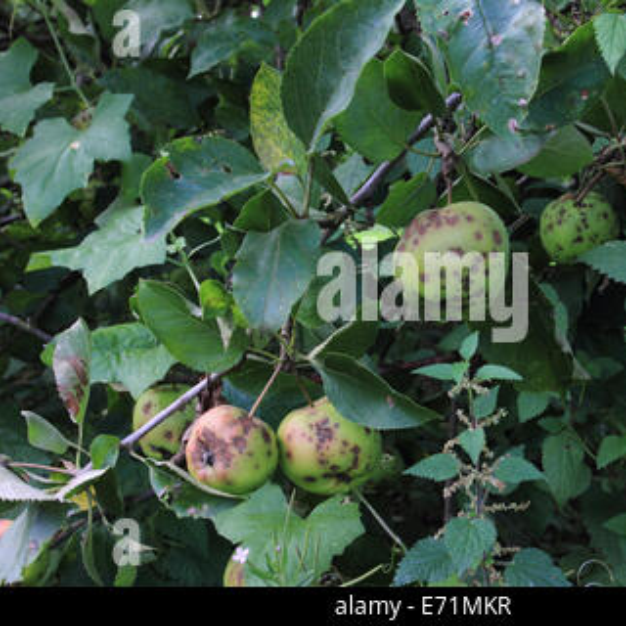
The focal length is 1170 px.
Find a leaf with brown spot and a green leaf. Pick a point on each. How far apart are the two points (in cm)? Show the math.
Leaf with brown spot: pixel (73, 368), depth ≈ 60.1 cm
Green leaf: pixel (108, 249), depth ≈ 72.4 cm
Gap in the image plane ≈ 7.0 cm
Depth gap = 72.4 − 60.1 = 12.3 cm
Distance = √(gap in the image plane² + depth gap²) = √(7.0² + 12.3²) = 14.2 cm
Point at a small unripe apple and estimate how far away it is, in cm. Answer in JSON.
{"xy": [452, 249], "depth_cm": 52.5}
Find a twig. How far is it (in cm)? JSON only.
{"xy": [171, 409], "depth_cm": 57.5}
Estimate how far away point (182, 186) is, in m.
0.524
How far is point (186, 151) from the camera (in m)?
0.532
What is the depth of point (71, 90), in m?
0.891
